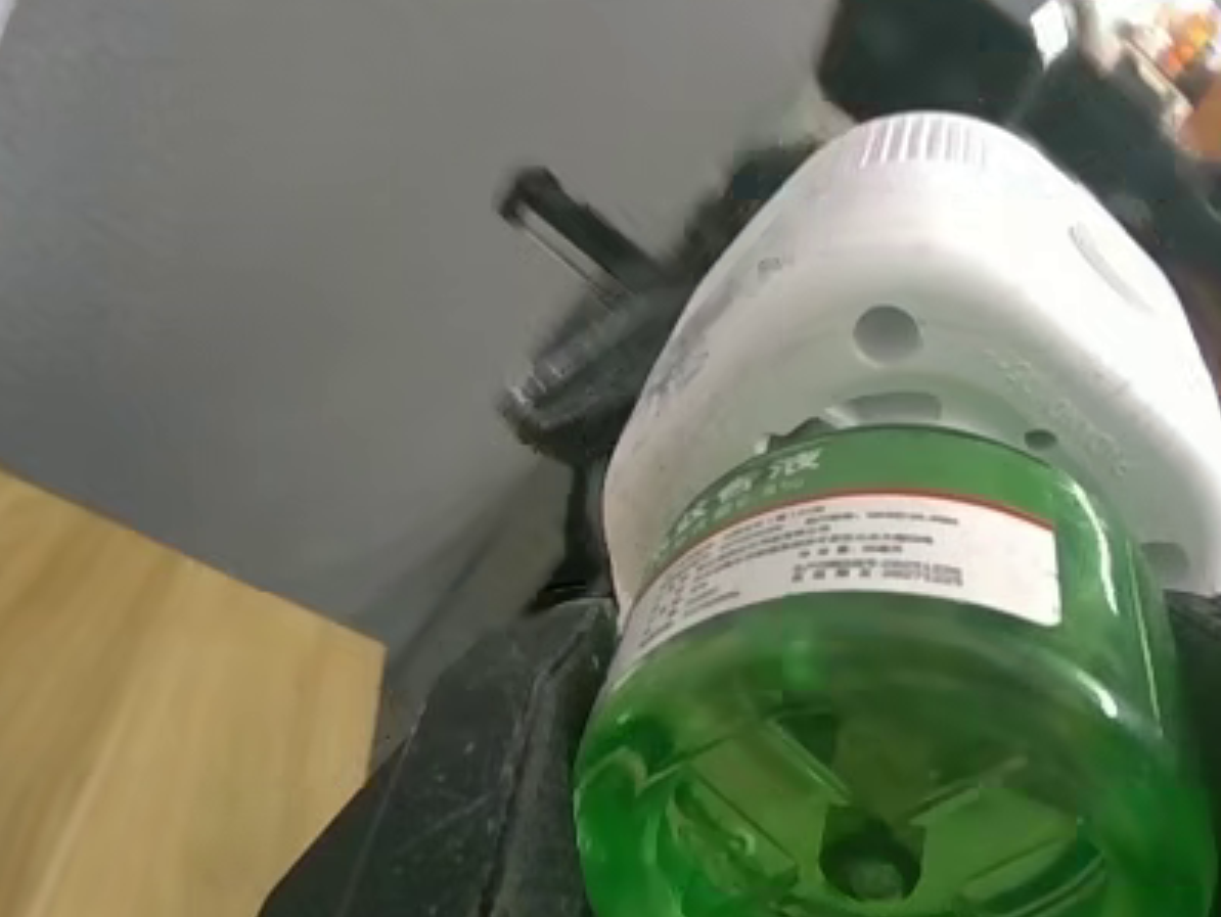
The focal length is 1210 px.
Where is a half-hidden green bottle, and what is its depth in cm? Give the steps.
Location: (894, 832)
Endpoints: (577, 817), (1172, 698)
Apparent size = √((1172 − 577)² + (817 − 698)²) = 607 px
Actual size ≈ 4.0 cm
Depth = focal length × actual size / apparent size = 1210 × 4.0 / 607 = 8.0 cm
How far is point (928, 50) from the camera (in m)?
0.205
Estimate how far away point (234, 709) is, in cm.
49.7
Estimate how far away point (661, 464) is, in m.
0.115
